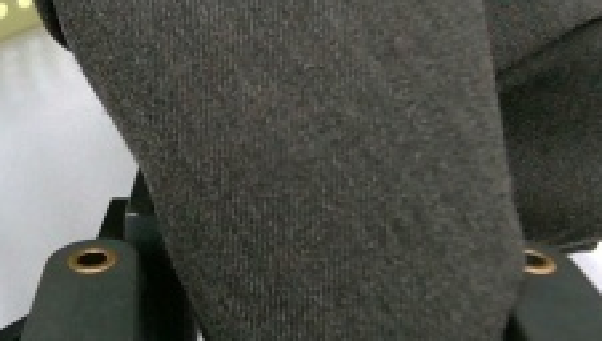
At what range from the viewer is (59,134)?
0.919 feet

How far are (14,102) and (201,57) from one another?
257mm

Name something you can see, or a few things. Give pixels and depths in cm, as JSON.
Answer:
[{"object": "garment", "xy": [299, 75], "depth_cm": 7.4}]

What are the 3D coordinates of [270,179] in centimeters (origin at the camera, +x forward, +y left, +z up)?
(7.6, 0.4, -0.1)

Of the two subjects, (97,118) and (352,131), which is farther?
(97,118)

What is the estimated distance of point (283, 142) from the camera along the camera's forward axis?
75mm

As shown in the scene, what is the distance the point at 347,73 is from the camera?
0.075 metres

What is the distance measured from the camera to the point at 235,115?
7.4cm

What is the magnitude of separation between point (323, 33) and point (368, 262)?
0.029m

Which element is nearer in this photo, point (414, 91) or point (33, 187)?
point (414, 91)

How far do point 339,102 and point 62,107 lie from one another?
25.2 cm

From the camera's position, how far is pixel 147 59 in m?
0.074

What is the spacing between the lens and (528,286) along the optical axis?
0.075m

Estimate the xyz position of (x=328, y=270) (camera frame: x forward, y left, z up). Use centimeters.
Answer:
(7.7, -0.3, -1.3)

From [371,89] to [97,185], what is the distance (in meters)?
0.223

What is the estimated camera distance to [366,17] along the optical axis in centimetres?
7.4

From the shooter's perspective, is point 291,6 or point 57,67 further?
point 57,67

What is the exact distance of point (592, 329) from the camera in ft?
0.224
